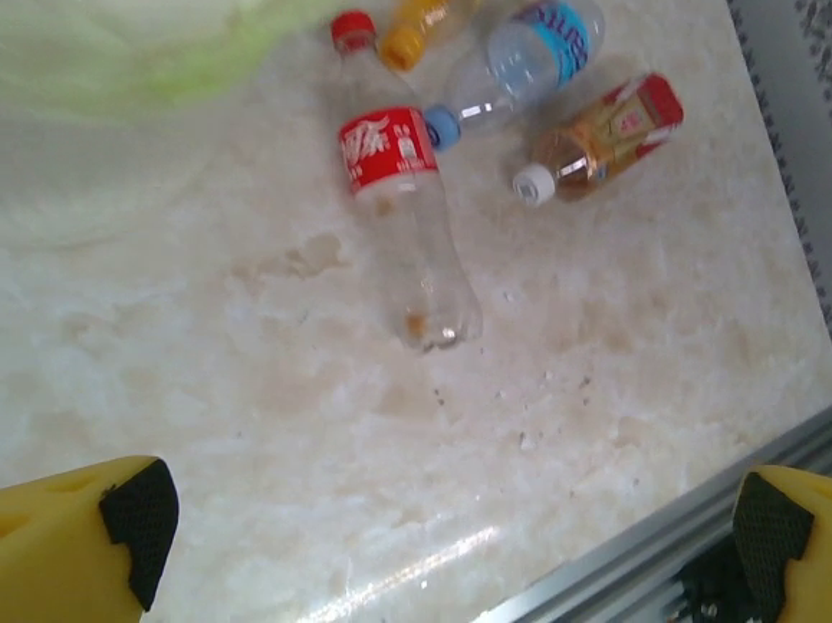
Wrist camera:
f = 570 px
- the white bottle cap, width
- 1.3 inches
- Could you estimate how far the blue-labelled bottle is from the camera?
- 17.2 inches
